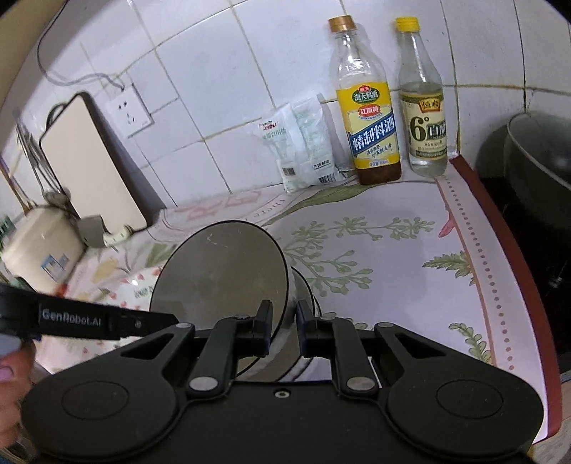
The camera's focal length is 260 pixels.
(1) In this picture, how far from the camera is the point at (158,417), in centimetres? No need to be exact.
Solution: Estimated at 4 centimetres.
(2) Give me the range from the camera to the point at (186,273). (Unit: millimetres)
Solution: It's about 191 millimetres away.
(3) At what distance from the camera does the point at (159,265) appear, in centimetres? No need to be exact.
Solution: Looks like 45 centimetres.
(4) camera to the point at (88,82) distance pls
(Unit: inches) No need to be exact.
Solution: 14 inches.
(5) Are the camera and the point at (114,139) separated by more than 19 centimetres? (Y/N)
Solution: Y
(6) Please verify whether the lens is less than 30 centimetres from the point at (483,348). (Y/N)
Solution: Y
